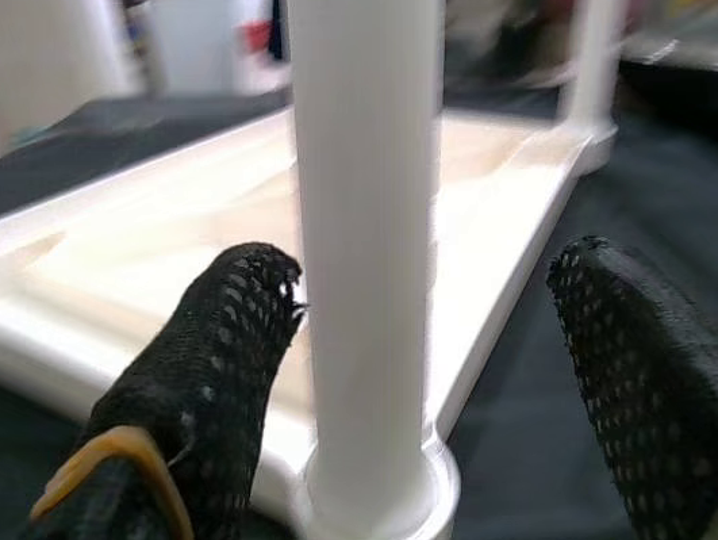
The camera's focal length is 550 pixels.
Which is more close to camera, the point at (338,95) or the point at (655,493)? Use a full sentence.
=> In the comparison between the point at (338,95) and the point at (655,493), the closer to the camera is the point at (655,493).
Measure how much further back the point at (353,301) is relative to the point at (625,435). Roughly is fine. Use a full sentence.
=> The front-to-back separation from the point at (625,435) back to the point at (353,301) is 42 millimetres.
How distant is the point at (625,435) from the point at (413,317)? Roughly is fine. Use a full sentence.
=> The point at (413,317) and the point at (625,435) are 56 millimetres apart.
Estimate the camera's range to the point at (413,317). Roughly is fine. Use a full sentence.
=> The point at (413,317) is at a depth of 122 millimetres.
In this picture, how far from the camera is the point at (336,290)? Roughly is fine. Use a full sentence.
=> The distance from the camera to the point at (336,290) comes out to 115 millimetres.
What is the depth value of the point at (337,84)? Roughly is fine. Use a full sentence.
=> The point at (337,84) sits 104 millimetres from the camera.
